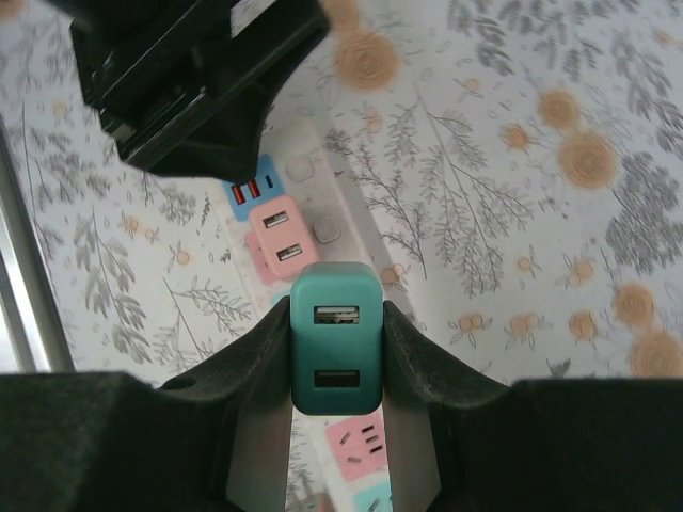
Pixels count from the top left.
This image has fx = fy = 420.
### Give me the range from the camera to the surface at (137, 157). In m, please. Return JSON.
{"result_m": 0.171}

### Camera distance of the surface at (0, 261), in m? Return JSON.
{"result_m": 0.283}

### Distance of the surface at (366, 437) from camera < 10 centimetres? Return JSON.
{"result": false}

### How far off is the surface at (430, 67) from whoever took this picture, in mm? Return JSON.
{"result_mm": 301}

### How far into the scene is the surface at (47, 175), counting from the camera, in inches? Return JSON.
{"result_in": 11.3}

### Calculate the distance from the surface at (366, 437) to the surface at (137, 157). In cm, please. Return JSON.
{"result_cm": 19.4}

